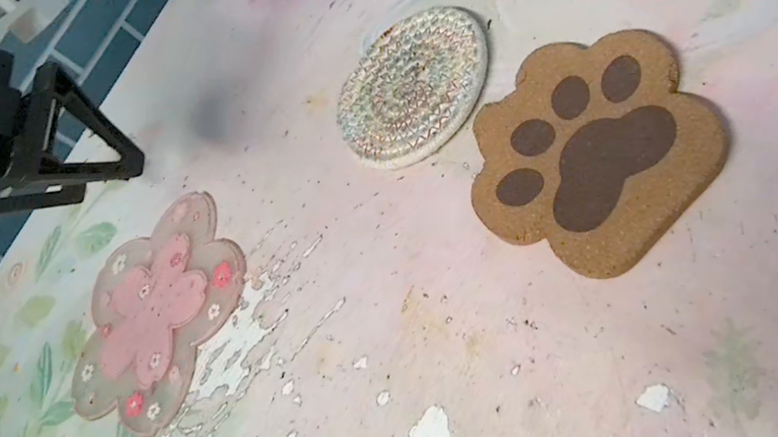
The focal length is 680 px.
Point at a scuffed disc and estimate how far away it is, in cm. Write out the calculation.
Pixel: (408, 95)
Edges: (356, 154), (476, 18)
Apparent size = sqrt((476 - 356)**2 + (154 - 18)**2) = 181 px
True size ~ 10.7 cm
Depth = focal length * true size / apparent size = 680 * 10.7 / 181 = 40.2 cm
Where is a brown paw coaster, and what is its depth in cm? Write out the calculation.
Pixel: (604, 150)
Edges: (508, 241), (675, 58)
Apparent size = sqrt((675 - 508)**2 + (241 - 58)**2) = 248 px
True size ~ 11.5 cm
Depth = focal length * true size / apparent size = 680 * 11.5 / 248 = 31.5 cm
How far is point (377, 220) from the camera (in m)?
0.39
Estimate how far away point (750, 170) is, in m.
0.29
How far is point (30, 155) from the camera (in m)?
0.35
